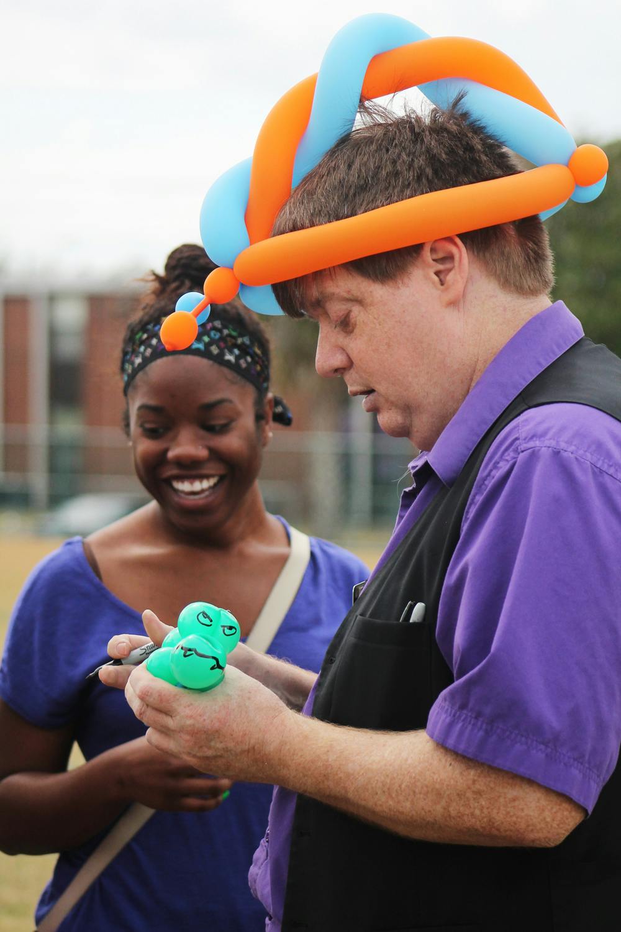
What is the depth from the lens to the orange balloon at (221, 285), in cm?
199.1
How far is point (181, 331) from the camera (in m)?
1.987
